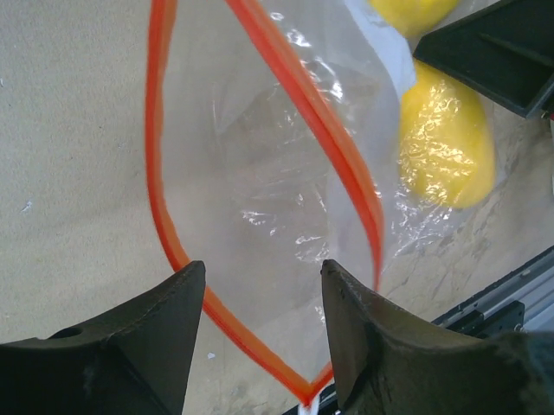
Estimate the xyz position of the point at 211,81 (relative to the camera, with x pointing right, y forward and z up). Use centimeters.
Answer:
(-4.0, 19.4, 7.5)

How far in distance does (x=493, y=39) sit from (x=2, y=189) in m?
0.264

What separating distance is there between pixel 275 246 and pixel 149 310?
160 mm

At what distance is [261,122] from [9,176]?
13.7 centimetres

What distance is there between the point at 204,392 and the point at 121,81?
0.725ft

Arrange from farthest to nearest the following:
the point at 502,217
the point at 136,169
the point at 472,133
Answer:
the point at 502,217
the point at 472,133
the point at 136,169

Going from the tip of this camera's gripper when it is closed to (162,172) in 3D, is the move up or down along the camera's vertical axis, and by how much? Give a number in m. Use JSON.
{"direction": "up", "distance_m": 0.047}

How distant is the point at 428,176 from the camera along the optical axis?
0.259 m

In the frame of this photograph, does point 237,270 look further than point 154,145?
Yes

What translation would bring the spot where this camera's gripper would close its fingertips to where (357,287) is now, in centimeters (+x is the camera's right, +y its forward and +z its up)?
(3.2, -4.0, 0.0)

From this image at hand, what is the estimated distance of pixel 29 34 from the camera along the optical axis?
152 mm

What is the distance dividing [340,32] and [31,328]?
25.8cm

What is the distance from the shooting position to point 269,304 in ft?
0.845

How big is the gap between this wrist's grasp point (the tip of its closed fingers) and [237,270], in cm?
9.2

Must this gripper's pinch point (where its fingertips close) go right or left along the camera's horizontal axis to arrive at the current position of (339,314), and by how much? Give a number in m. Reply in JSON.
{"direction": "right", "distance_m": 0.027}

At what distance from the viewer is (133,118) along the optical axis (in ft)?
0.593

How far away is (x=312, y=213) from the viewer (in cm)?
25.3

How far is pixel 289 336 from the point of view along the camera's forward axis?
0.276 meters

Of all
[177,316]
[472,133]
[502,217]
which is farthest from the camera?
[502,217]

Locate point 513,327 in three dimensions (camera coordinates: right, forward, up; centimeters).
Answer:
(30.1, 43.1, -15.2)

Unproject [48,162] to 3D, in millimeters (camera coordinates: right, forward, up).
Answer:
(-118, 168, 24)

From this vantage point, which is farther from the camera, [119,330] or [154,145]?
[154,145]

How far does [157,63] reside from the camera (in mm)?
179

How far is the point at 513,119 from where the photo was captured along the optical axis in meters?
0.337

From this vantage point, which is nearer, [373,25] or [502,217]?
[373,25]

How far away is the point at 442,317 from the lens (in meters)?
0.377

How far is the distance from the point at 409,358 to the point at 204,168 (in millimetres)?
176
